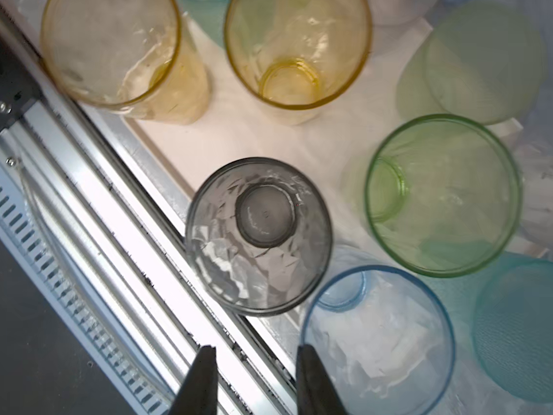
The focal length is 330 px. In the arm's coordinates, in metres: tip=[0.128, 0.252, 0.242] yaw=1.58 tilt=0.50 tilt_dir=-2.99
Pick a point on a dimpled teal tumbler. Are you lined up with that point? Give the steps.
Dimpled teal tumbler: at (542, 329)
Spot straight below the gripper: (271, 272)
Offset right in the picture: about 0.166 m
Offset up in the picture: about -0.035 m
Picture right, in the arm's axes = (cos(yaw), sin(yaw)) = (cos(1.58), sin(1.58)) = (-0.009, 1.000)
Picture up, in the arm's axes = (-sin(yaw), cos(yaw)) = (-1.000, -0.009)
Move = offset right * picture right + offset up * picture up = 0.166 * (-0.009, 1.000) + (-0.035) * (-1.000, -0.009) = (0.034, 0.166) m
Goal = tip + move = (0.128, 0.252) + (0.034, 0.166) = (0.162, 0.418) m
Length of the move = sqrt(0.034^2 + 0.166^2) = 0.169 m
Lined up (within 0.02 m)? 0.169 >= 0.02, so no
